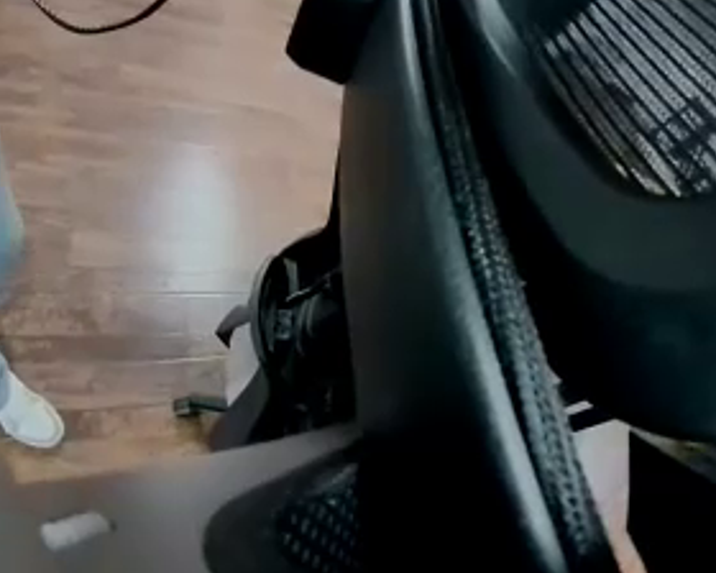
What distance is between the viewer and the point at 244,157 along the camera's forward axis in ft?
4.57

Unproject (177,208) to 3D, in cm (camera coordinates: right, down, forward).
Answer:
(-54.9, -21.5, 121.4)

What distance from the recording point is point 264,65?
1.61 meters

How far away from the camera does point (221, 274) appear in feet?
3.91

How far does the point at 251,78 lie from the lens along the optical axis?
1551 millimetres

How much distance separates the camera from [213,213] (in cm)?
126.0

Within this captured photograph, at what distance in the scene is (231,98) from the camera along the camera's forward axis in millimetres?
1467

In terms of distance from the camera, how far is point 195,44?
1.49 meters

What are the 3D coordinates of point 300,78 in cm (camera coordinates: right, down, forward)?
(-30.8, -89.6, 166.4)

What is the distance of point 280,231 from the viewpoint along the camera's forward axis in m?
1.33

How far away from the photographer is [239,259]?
4.052 feet
